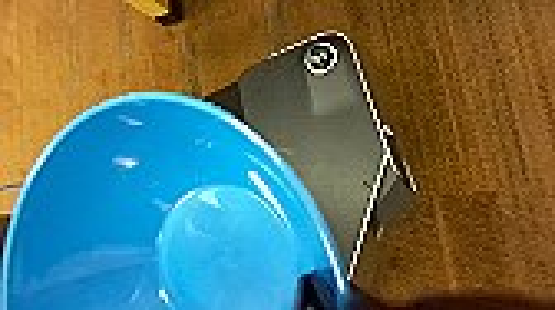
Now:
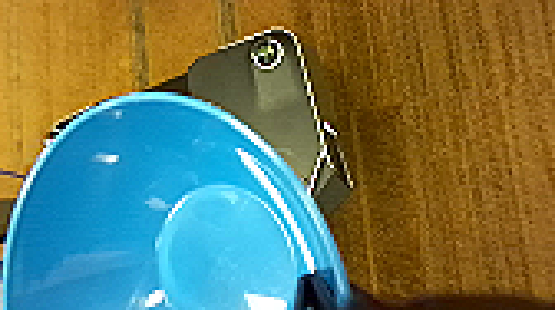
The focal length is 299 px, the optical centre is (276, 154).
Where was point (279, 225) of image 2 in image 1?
moved
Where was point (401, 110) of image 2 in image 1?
[496, 199]
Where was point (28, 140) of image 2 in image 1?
hidden
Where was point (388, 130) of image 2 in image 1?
[481, 221]
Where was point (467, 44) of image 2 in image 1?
out of view
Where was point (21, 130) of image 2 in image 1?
hidden
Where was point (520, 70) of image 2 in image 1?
out of view
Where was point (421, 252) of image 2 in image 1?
out of view
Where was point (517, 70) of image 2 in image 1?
out of view
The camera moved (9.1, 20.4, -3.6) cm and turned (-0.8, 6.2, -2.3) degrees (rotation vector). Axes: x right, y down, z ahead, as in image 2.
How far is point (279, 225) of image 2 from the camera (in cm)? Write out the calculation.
Same point in image 1: it moved, so can't triangulate
Estimated depth ≈ 16.7 cm
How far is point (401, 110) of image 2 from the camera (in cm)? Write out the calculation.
Same point in image 1: (496, 199)
Lens distortion: small
Corrected for the turn = (496, 199) rotated by (0.8, -6.2, 2.3) degrees = (448, 199)
Parallax in y = 199 − 110 = 89 px
Pixels from centre = 199 − 154 = 45 px
Depth = (focal length × move down − pixels from centre × move ahead) / parallax = (299 × 20.4 − 45 × (-3.6)) / 89 = (6099.6 − (-162)) / 89 = 6261.6 / 89 = 70.4 cm
